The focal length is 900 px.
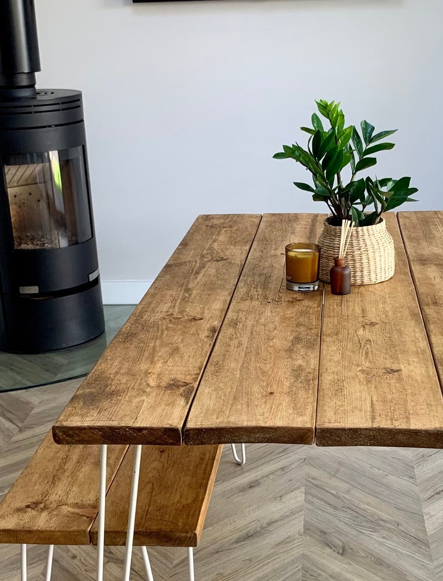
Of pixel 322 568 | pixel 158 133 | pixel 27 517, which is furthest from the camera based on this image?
pixel 158 133

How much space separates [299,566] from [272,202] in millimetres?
2253

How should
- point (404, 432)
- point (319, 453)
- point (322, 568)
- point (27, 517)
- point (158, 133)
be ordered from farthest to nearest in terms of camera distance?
1. point (158, 133)
2. point (319, 453)
3. point (322, 568)
4. point (27, 517)
5. point (404, 432)

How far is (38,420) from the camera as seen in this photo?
10.4ft

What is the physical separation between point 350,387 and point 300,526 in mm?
1020

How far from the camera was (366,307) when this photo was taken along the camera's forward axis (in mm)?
1928

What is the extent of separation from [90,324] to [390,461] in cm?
159

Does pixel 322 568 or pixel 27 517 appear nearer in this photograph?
pixel 27 517

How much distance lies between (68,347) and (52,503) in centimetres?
214

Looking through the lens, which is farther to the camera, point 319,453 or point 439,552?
point 319,453

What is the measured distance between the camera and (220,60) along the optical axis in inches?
159

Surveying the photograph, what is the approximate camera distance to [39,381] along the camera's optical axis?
349cm

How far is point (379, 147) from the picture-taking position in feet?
6.56

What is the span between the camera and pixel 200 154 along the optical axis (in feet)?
13.6

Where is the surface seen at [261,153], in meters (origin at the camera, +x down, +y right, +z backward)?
(-0.62, 0.19, -4.12)

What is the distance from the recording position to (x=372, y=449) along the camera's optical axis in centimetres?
285

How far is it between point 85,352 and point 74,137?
86 centimetres

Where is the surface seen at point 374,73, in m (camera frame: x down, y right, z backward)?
(-0.94, 0.67, -3.96)

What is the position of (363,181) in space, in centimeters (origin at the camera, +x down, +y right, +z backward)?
(-25, 33, -206)

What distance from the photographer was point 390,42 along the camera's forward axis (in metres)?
3.93

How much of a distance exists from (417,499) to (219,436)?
131cm

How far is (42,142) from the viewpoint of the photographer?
3.52 m

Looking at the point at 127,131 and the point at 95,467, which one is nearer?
the point at 95,467
